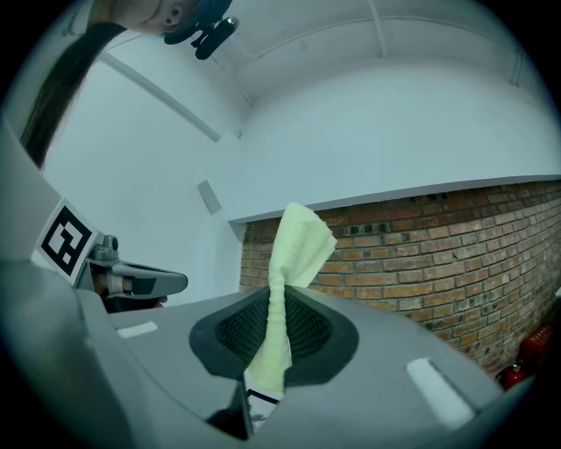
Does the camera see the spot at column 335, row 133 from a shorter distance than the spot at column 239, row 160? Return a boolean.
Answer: True
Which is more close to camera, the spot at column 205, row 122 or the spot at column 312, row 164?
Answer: spot at column 312, row 164
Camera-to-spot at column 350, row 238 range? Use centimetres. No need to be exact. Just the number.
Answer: 59
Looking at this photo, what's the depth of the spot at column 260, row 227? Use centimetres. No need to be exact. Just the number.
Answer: 90
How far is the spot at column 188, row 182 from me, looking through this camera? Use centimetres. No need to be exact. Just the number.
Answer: 77
